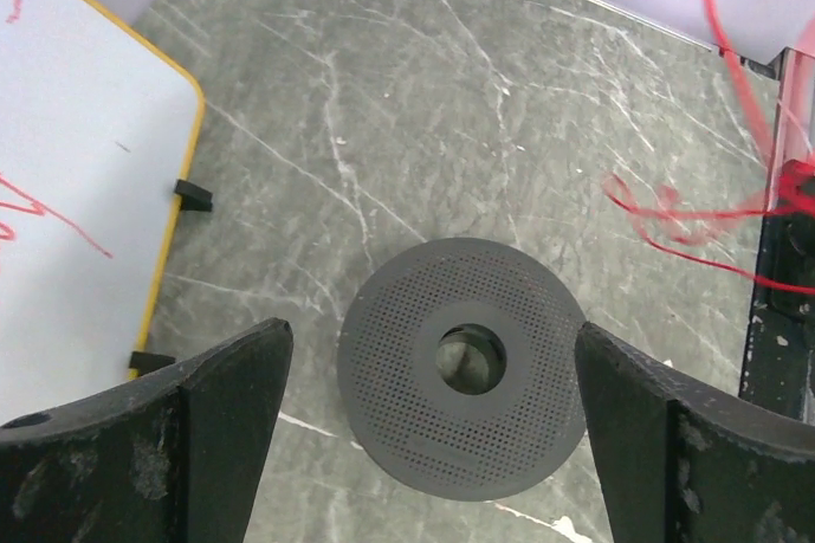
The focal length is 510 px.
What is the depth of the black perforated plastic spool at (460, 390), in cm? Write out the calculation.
True size ≈ 19.5 cm
Edges: (460, 239), (460, 499)
Apparent size = 499 − 239 = 260 px
Distance = focal length × true size / apparent size = 510 × 19.5 / 260 = 38.2 cm
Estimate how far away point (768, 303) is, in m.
0.522
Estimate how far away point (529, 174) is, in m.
0.537
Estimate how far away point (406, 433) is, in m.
0.358
